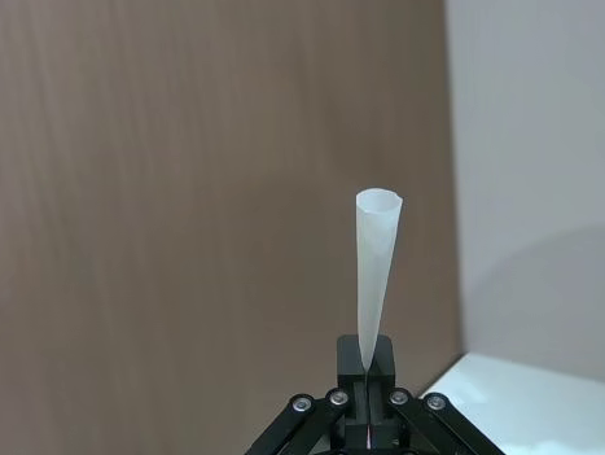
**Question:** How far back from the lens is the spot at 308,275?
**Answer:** Close to 545 millimeters.

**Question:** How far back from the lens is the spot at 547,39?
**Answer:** Close to 639 millimeters.

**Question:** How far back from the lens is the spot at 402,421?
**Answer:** Close to 151 millimeters.

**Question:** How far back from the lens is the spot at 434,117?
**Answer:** Close to 714 millimeters.

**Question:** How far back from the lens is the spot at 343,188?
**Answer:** Close to 579 millimeters.

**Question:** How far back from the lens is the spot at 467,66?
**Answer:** Close to 719 millimeters.

